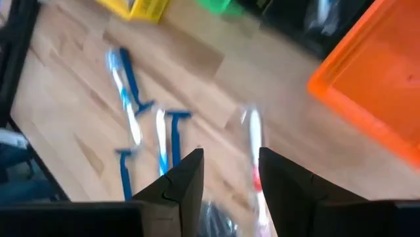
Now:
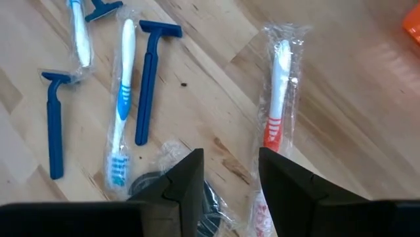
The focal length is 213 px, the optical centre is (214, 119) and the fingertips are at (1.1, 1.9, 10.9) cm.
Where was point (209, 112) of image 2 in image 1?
[217, 163]
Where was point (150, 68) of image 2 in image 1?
[175, 140]
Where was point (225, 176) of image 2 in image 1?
[235, 207]
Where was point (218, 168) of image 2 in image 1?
[230, 202]
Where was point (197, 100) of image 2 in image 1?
[208, 156]
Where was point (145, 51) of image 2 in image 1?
[171, 127]
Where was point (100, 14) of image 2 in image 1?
[142, 110]
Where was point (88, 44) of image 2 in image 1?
[138, 129]
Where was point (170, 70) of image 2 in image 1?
[189, 139]
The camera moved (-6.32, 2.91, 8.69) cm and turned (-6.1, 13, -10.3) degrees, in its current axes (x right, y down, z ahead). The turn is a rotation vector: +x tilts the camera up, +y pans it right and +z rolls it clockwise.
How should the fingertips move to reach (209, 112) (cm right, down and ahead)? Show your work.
Match in image 1: (217, 163)
Lens distortion: small
Without the rotation = (217, 163) rotated by (6.1, -13, 10.3) degrees = (162, 136)
Shift in x = 162 - 209 = -47 px
Pixels from centre = 162 - 214 = -52 px
Depth = (focal length × move right - pixels from centre × move ahead) / shift = (213 × (-6.32) - (-52) × 8.69) / (-47) = (-1346.16 - (-451.88)) / (-47) = -894.28 / (-47) = 19.0 cm
Right of the camera = (x - centre x) × depth / focal length = (209 - 214) × 19.0 / 213 = -0.4 cm
Down from the camera = (y - centre y) × depth / focal length = (112 - 119) × 19.0 / 213 = -0.6 cm
From the fingertips = (right, down, depth) - fingertips = (-0.4, -0.6, 19.0) - (1.1, 1.9, 10.9) = (-1.5, -2.5, 8.1) cm
If I closed now, would that point be between the fingertips? no
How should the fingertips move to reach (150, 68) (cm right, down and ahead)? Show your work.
Match in image 1: (175, 140)
Lens distortion: small
Without the rotation = (175, 140) rotated by (6.1, -13, 10.3) degrees = (121, 106)
Shift in y = 106 - 68 = 38 px
Pixels from centre = 106 - 119 = -13 px
Depth = (focal length × move down - pixels from centre × move ahead) / shift = (213 × 2.91 - (-13) × 8.69) / 38 = (619.83 - (-112.97)) / 38 = 732.8 / 38 = 19.3 cm
Right of the camera = (x - centre x) × depth / focal length = (150 - 214) × 19.3 / 213 = -5.8 cm
Down from the camera = (y - centre y) × depth / focal length = (68 - 119) × 19.3 / 213 = -4.6 cm
From the fingertips = (right, down, depth) - fingertips = (-5.8, -4.6, 19.3) - (1.1, 1.9, 10.9) = (-6.9, -6.5, 8.4) cm
If I closed now, would that point be between the fingertips? no
